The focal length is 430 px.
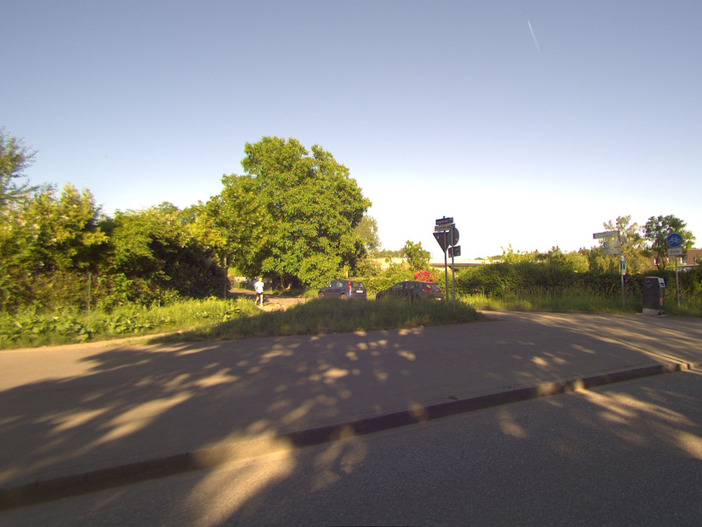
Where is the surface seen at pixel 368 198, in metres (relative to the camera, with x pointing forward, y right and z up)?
(41.72, 1.75, 6.06)

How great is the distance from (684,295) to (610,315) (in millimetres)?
8107

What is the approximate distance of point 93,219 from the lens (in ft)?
40.4

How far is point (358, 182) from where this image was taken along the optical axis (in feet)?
125

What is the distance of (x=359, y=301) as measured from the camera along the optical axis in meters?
13.1

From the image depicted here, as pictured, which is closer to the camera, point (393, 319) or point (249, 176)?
point (393, 319)

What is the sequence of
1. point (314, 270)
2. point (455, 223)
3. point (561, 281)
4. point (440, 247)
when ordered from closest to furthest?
point (455, 223)
point (440, 247)
point (561, 281)
point (314, 270)

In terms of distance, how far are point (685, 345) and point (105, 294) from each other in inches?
593

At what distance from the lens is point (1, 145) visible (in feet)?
45.6

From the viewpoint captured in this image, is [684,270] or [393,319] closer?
[393,319]

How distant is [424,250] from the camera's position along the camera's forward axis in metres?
36.9

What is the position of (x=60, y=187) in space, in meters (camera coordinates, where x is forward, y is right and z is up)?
(11.85, -7.62, 1.92)

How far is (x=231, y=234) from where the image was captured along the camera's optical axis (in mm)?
23603

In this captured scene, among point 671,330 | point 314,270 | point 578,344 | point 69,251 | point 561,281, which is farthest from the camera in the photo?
point 314,270

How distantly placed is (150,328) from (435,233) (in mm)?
9673

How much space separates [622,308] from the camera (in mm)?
15968

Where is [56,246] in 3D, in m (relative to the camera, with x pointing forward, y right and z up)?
(11.83, -7.73, 0.44)

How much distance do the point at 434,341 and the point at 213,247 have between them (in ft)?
43.8

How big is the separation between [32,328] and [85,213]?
3.94m

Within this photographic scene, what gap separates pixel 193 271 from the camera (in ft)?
57.0

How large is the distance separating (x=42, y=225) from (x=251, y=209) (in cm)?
1383

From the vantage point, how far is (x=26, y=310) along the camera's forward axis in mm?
9905

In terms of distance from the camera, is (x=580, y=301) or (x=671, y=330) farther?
(x=580, y=301)
